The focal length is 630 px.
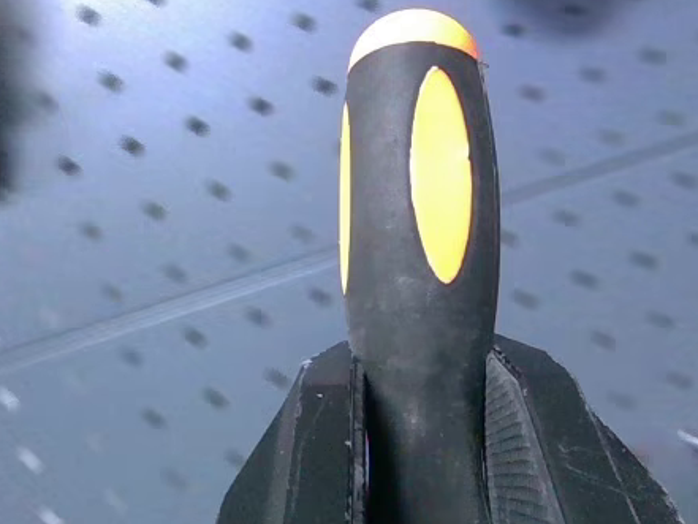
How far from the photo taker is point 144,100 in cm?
25.9

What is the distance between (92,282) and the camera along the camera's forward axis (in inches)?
9.96

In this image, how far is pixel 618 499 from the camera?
0.062m

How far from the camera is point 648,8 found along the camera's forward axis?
269 millimetres

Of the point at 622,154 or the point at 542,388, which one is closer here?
the point at 542,388

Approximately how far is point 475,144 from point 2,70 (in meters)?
0.235

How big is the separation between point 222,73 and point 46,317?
12.2 centimetres

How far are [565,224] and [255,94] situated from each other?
0.457 ft

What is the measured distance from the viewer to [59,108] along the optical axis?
0.257 m

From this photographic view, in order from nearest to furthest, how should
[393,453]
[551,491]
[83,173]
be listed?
[551,491] → [393,453] → [83,173]

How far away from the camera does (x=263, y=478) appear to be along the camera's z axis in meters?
0.068

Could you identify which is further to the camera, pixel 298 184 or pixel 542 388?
pixel 298 184

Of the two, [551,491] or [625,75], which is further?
[625,75]

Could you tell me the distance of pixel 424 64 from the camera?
0.095 meters

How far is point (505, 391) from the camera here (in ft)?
0.269

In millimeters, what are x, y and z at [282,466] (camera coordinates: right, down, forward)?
(-8, 23, 69)

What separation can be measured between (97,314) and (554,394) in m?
0.217

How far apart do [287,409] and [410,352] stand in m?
0.020

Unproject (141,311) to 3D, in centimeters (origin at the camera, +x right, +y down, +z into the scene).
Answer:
(-8.4, 2.0, 25.2)

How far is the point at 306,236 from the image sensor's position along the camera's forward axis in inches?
10.12

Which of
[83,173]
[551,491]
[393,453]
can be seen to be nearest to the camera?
[551,491]

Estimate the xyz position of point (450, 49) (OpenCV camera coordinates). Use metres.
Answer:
(0.015, -0.032, 0.097)

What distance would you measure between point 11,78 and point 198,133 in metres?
0.078
